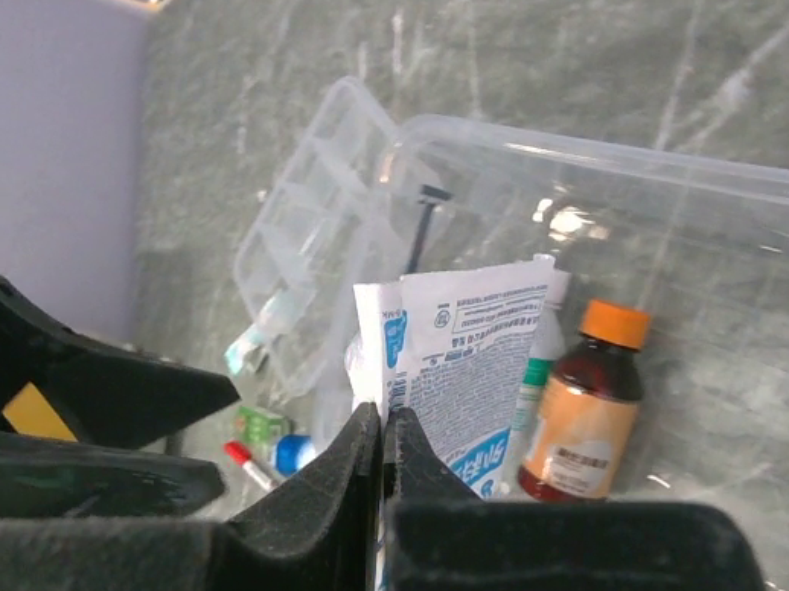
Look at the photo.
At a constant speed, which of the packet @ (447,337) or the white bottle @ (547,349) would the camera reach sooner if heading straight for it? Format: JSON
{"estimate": "the packet"}
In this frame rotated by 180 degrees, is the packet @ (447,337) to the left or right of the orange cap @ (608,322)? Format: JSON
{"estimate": "right"}
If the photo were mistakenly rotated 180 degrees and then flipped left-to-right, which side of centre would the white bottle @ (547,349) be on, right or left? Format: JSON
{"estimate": "right"}
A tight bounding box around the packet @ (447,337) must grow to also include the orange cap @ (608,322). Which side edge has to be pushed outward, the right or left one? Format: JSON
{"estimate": "right"}
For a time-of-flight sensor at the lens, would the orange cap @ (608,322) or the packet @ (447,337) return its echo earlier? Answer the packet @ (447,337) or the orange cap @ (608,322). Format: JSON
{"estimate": "the packet"}
